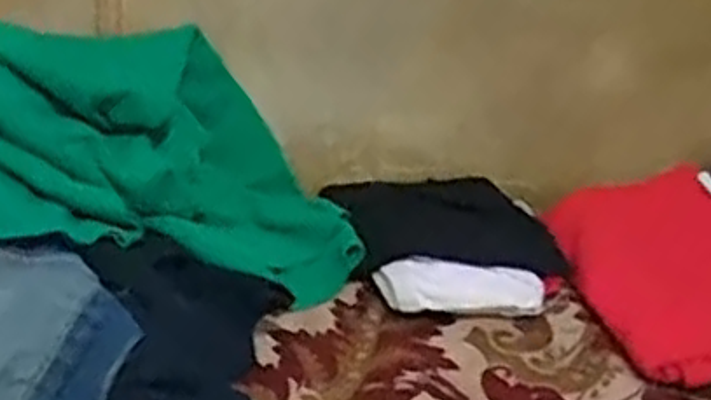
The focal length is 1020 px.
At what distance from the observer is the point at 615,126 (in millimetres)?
912

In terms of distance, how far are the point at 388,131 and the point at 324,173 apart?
2.53 inches

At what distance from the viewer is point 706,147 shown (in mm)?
890

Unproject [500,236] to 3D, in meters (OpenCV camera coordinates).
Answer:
(0.107, 0.027, 0.764)

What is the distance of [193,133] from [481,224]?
0.733 feet

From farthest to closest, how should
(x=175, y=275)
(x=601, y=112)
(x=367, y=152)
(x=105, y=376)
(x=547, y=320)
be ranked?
(x=601, y=112) → (x=367, y=152) → (x=547, y=320) → (x=175, y=275) → (x=105, y=376)

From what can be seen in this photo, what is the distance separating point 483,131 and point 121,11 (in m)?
0.375

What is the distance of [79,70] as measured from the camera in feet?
2.273

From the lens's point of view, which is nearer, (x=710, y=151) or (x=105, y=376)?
(x=105, y=376)

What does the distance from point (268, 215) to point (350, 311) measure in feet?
0.331

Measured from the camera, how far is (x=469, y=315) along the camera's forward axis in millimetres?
724

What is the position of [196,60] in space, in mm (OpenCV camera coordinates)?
(-119, -104, 760)

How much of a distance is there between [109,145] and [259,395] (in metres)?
0.200

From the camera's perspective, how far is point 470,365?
2.267ft

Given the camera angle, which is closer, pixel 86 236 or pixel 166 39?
pixel 86 236

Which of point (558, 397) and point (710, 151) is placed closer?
point (558, 397)

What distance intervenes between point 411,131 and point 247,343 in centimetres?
27.3

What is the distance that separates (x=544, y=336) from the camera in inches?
28.45

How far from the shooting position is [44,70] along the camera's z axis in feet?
2.221

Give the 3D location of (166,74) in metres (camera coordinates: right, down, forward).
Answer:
(-0.138, -0.092, 0.743)

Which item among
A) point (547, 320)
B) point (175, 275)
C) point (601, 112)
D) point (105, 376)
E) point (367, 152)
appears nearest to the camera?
point (105, 376)

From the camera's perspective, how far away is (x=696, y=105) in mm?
845

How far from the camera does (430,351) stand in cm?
69.2
